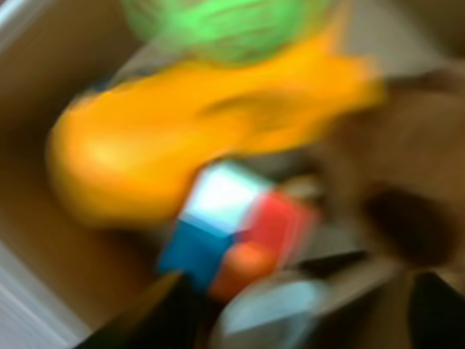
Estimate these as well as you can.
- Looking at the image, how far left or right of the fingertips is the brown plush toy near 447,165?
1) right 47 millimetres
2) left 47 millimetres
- 1) right 47 millimetres
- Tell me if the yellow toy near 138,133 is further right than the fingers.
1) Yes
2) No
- 2) No
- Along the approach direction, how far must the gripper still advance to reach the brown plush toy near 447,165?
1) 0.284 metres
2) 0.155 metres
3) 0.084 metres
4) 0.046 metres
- 4) 0.046 metres
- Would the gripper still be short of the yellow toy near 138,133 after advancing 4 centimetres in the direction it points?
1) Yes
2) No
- 1) Yes
